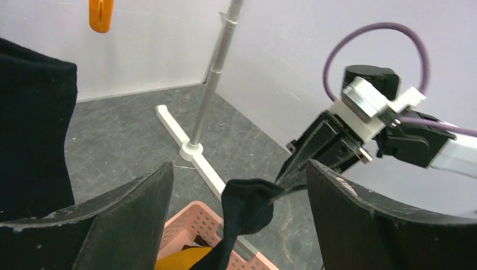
Q1. Relative to my gripper, is the black sock at pixel <39, 91> on the left or the right?
A1. left

Q2. How far to go forward till I'm level with the pink basket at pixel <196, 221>? A rough figure will do.
A2. 9 cm

Q3. Where's the pink basket relative to the claw, left or right?
A3. left

Q4. gripper pushed 9.3 cm where it points... still short of the black sock at pixel <39, 91>? (yes/no)
A4. no

